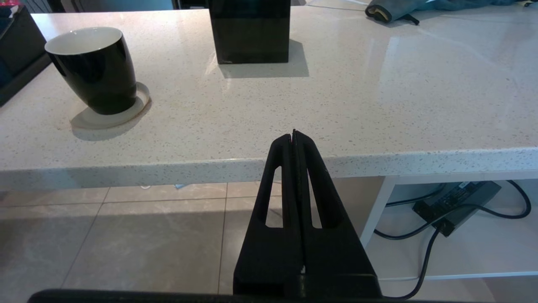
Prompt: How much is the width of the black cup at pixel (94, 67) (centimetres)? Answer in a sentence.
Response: The width across the black cup at pixel (94, 67) works out to 8.4 cm.

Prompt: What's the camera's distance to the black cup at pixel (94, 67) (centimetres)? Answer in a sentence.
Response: The black cup at pixel (94, 67) sits 32.2 cm from the camera.

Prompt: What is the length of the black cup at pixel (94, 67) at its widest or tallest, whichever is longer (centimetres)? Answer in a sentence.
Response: End to end, the black cup at pixel (94, 67) spans about 11.8 cm.

